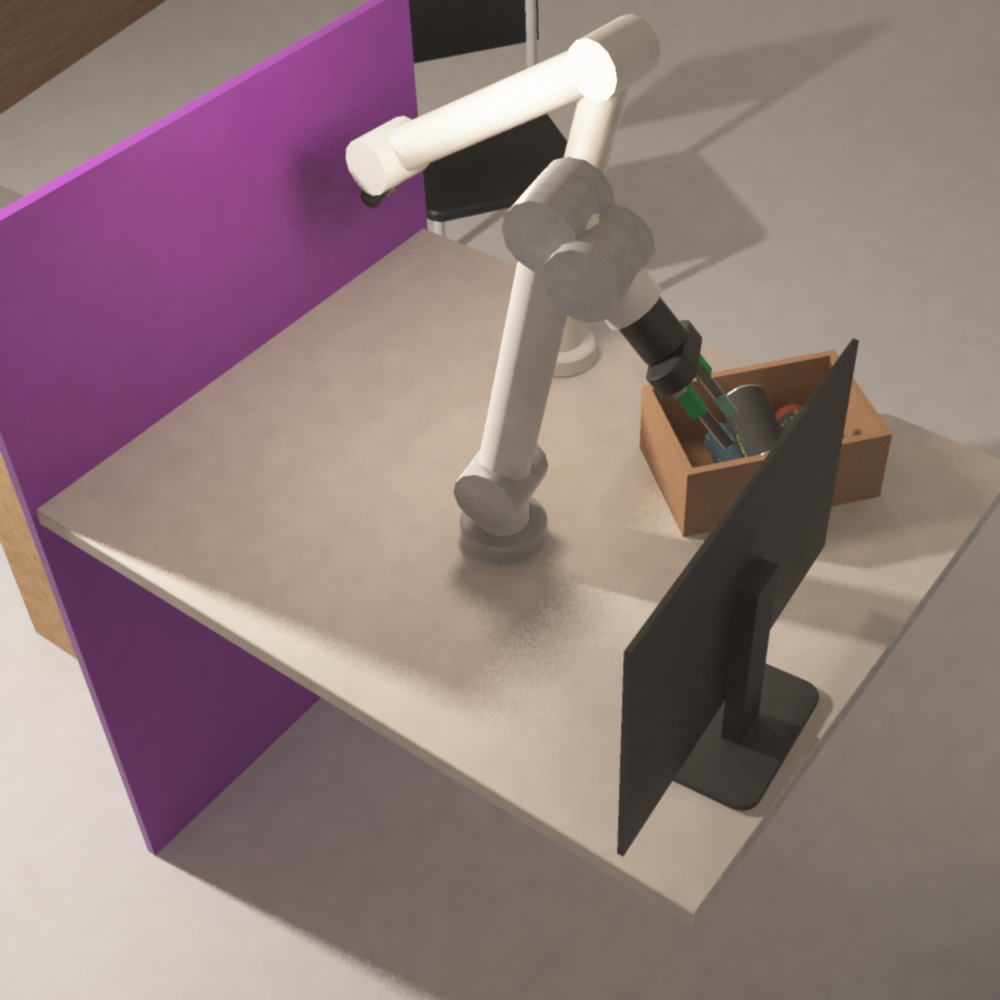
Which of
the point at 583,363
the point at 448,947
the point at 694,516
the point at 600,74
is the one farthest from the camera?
the point at 448,947

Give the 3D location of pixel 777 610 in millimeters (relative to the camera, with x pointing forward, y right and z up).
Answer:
(1812, 348, -139)

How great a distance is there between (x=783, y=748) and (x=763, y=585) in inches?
10.81

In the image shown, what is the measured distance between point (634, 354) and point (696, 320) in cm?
162.1

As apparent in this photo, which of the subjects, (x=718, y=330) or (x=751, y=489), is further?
(x=718, y=330)

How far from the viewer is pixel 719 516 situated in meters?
2.039

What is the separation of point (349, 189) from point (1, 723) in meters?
1.389

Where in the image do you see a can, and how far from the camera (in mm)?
[753,421], 2030 mm

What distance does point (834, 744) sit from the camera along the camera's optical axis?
2.892 meters

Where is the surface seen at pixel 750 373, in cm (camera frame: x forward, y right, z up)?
(212.9, 36.9, 18.6)

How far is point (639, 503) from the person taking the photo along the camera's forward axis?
6.900ft

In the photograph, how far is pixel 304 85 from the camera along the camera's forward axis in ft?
7.357

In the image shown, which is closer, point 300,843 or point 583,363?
point 583,363

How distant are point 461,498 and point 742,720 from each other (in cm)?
49.6

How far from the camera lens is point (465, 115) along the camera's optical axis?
79.43 inches

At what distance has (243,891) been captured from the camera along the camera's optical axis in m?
2.701

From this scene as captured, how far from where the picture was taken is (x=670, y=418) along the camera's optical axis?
2.151 meters

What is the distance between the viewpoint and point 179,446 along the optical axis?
223.3 cm
